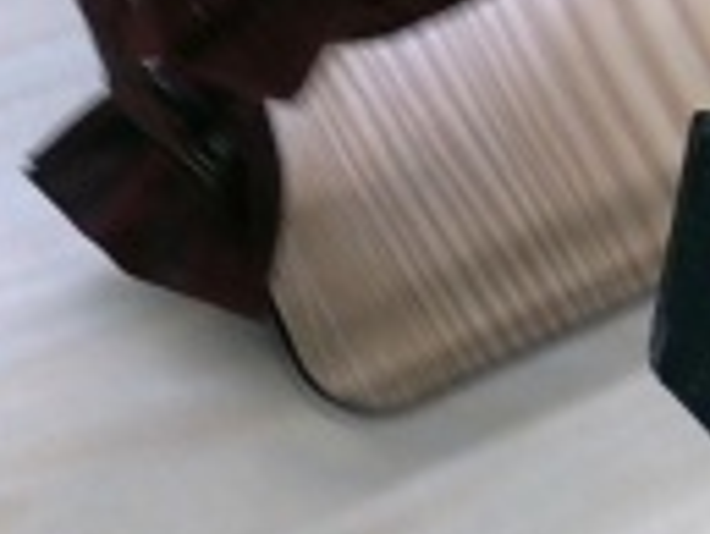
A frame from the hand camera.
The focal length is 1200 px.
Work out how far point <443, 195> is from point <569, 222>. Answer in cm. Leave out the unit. 2.9
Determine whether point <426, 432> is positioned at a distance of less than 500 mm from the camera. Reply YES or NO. YES
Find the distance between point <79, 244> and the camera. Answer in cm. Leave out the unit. 29.0
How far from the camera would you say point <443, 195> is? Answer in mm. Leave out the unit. 290
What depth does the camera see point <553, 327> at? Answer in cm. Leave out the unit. 28.8
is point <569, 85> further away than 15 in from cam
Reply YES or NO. NO
